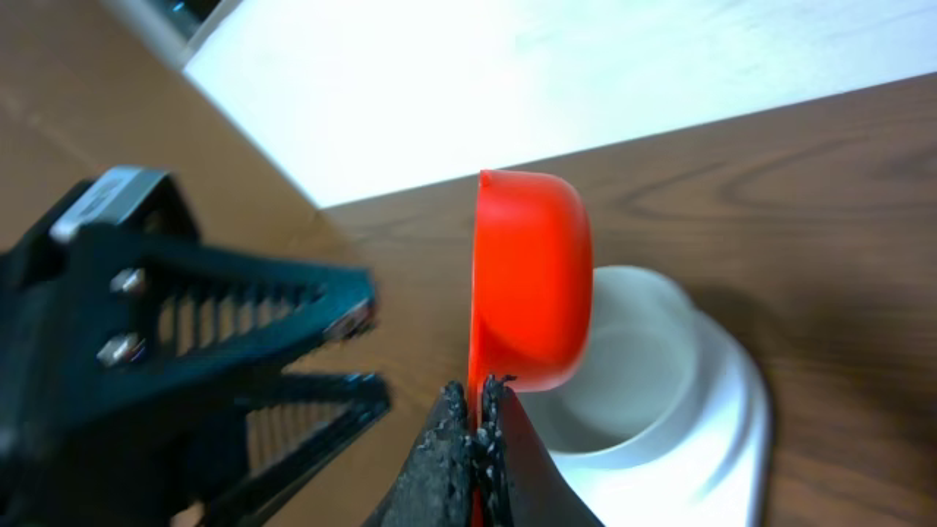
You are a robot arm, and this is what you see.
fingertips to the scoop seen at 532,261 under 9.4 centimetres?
Yes.
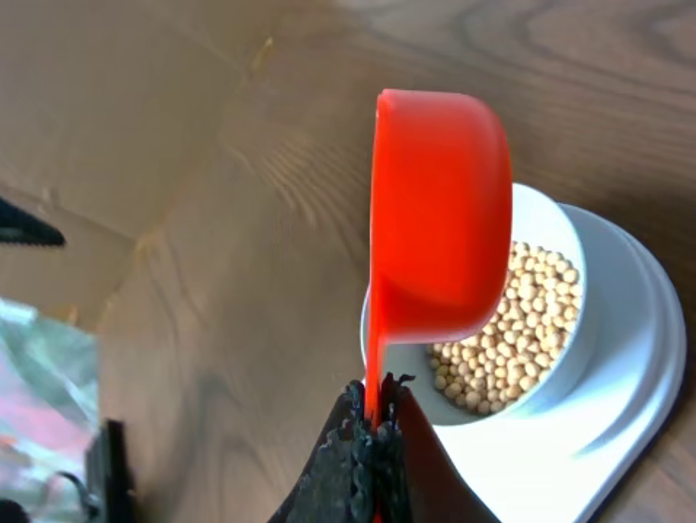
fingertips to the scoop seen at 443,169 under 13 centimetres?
Yes.
